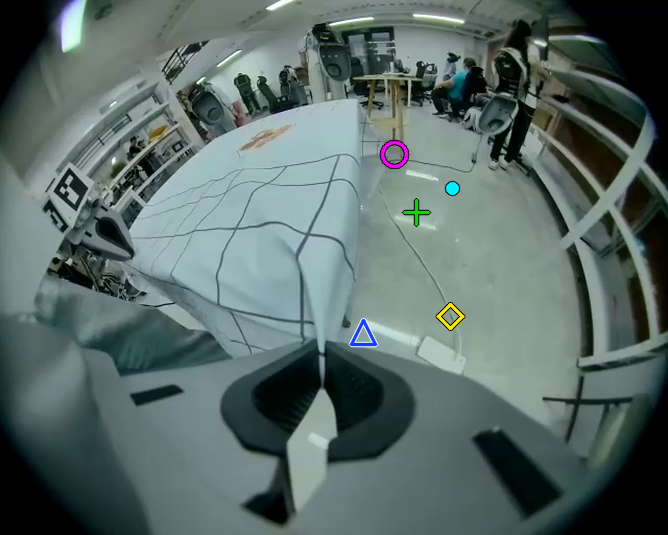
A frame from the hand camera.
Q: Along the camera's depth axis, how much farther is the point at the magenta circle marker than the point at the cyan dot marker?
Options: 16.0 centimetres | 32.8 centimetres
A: 32.8 centimetres
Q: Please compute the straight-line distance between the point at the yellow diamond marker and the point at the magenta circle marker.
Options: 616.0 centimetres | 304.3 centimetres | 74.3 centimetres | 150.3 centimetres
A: 150.3 centimetres
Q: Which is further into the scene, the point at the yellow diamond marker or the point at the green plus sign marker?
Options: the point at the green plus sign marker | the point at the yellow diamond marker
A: the point at the green plus sign marker
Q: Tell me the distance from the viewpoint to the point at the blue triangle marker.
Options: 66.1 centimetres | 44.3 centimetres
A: 66.1 centimetres
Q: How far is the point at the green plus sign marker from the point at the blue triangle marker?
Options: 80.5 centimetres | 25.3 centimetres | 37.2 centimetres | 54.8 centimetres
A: 80.5 centimetres
